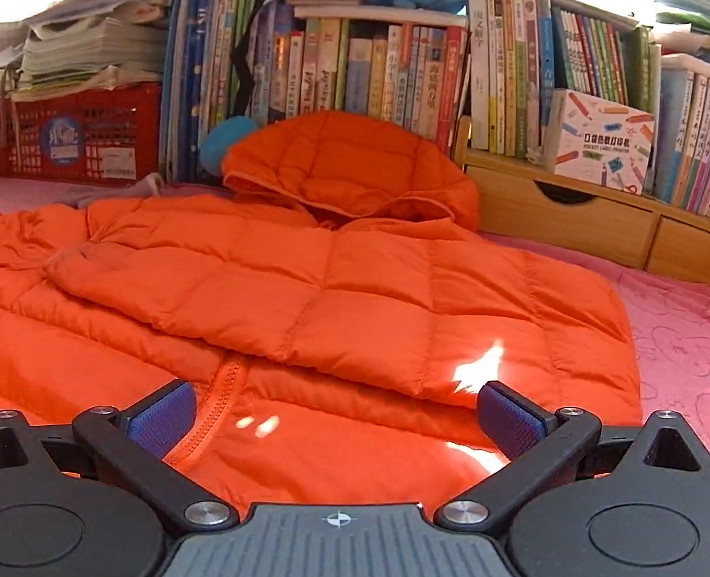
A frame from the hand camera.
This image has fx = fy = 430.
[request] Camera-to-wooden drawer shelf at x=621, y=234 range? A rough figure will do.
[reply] I'd say 44 cm.
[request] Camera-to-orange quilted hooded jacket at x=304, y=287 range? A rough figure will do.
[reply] I'd say 26 cm.
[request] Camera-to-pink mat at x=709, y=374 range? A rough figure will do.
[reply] I'd say 28 cm.
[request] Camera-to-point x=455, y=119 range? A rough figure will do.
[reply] I'd say 46 cm.
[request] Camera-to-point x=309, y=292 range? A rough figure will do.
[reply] I'd say 25 cm.
